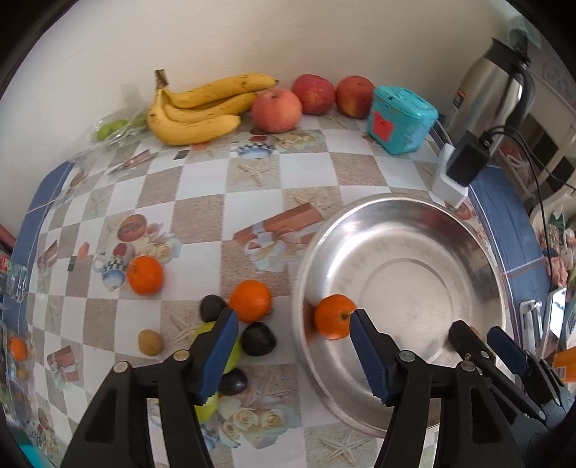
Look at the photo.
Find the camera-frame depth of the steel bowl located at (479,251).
18.5 centimetres.
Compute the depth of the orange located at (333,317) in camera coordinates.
16.1 centimetres.
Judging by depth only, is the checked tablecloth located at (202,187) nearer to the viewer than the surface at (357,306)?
No.
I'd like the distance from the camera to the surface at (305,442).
14.1 centimetres.
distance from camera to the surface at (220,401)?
15.7 centimetres.
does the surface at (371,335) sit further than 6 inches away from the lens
No.
